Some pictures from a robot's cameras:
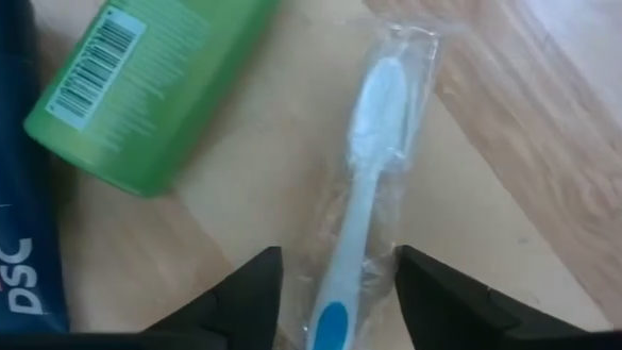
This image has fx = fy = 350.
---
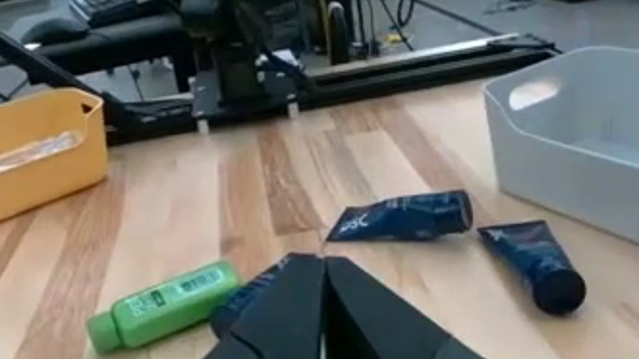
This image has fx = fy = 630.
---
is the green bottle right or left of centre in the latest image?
Left.

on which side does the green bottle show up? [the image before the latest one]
Left.

